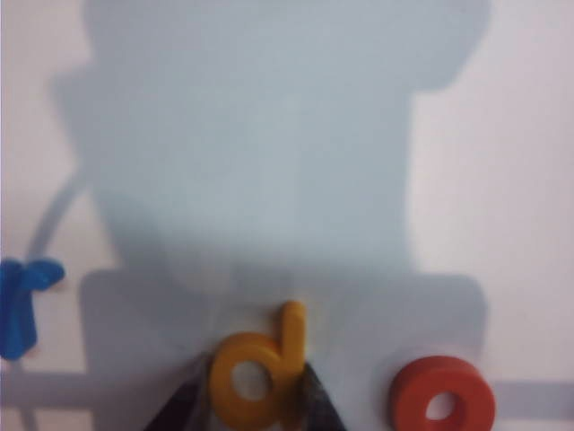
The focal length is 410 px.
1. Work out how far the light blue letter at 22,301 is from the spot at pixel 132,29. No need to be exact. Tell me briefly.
About 64mm apart.
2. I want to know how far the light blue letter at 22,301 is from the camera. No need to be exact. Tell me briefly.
Approximately 92mm.
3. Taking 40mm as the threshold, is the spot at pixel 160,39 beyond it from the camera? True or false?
True
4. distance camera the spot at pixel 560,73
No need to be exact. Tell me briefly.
Around 83mm.
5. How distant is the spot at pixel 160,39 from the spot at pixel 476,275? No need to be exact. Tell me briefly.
Straight line: 85mm.
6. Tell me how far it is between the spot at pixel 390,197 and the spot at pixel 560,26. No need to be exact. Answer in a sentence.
I'd say 47mm.
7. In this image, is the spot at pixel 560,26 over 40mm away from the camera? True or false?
True
